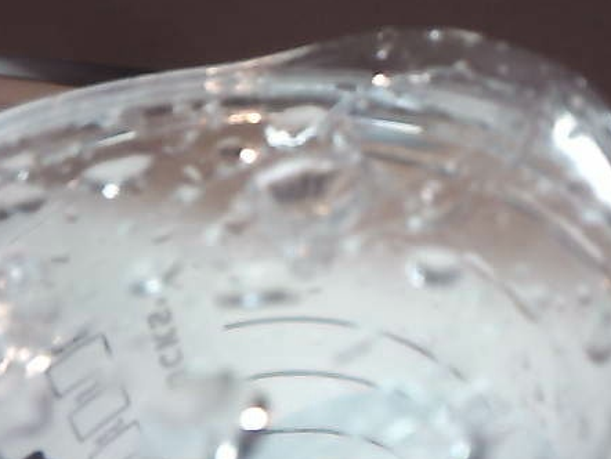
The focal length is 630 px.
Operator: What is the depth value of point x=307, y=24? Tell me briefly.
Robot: Roughly 30.5 cm.
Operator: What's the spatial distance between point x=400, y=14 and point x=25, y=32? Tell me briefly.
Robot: Somewhere around 25.1 cm.
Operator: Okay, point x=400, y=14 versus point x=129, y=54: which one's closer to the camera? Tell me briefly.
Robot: Point x=400, y=14, it seems.
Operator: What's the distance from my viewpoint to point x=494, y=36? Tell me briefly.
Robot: It's roughly 26.5 cm from the lens.
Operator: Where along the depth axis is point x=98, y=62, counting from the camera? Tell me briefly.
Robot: That's 39.4 cm.
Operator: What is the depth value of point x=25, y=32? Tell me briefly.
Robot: 40.5 cm, roughly.
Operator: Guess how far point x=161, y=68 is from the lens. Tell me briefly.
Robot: Close to 37.1 cm.
